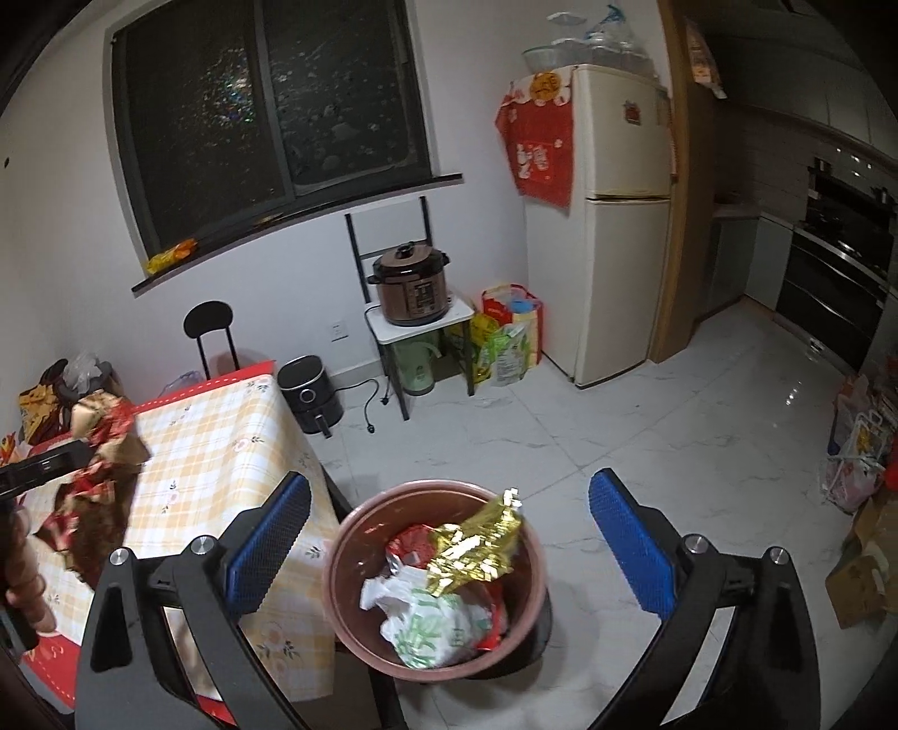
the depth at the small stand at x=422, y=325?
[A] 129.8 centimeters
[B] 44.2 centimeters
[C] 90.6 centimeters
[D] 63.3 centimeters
[A] 129.8 centimeters
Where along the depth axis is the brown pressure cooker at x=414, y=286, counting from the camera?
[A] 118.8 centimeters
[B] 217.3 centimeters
[A] 118.8 centimeters
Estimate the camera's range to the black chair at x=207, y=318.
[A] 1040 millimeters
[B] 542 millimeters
[A] 1040 millimeters
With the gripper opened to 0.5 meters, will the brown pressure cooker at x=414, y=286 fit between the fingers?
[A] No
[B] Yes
[B] Yes
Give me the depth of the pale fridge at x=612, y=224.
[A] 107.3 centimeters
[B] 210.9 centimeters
[A] 107.3 centimeters
